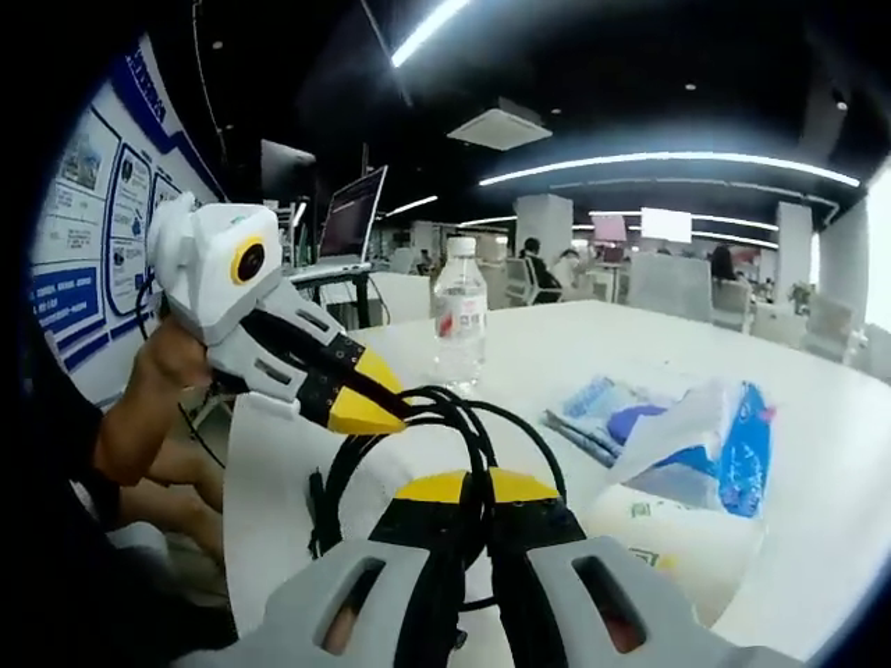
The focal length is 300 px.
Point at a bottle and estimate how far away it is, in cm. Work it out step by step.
Pixel: (460, 291)
Edges: (435, 314), (485, 314)
Apparent span = 485 - 435 = 50 px
True span ≈ 5.5 cm
Depth = focal length * true span / apparent span = 300 * 5.5 / 50 = 33.0 cm
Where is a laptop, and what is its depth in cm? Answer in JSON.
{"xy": [351, 212], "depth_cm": 68.3}
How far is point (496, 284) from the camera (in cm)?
445.1
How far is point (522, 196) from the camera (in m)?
4.64
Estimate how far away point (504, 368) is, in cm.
42.0
